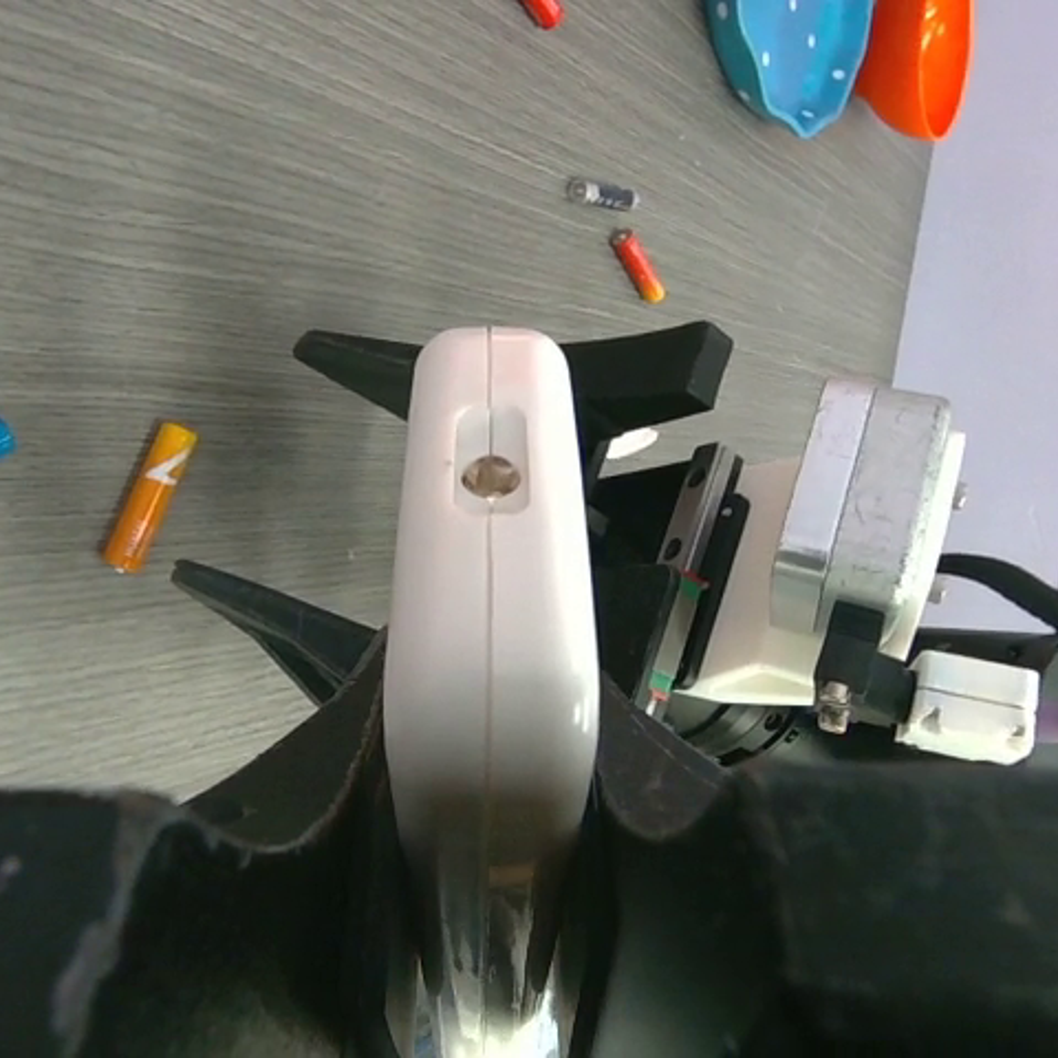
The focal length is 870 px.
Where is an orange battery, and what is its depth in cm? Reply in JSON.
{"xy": [146, 505], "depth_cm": 23.9}
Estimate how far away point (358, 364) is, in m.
0.247
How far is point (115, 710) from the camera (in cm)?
25.1
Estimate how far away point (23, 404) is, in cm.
21.6
